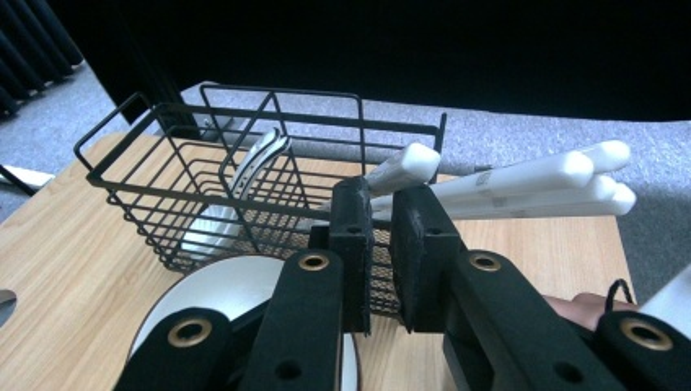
> Compute the norm of the vector from the surface at (x=616, y=103) to the white utensil handles at pixel (x=522, y=184). Roughly is fine.
1251 mm
> How far from the camera would you say the surface at (x=299, y=131) is? Roughly is fine.
I'd say 1434 mm.
> Tell me the distance from the viewpoint to the white utensil handles at pixel (x=522, y=184). Roughly is fine.
97 mm, roughly.
> Would you say the surface at (x=41, y=23) is behind the surface at (x=506, y=51), depth-wise, from the camera's view?
yes
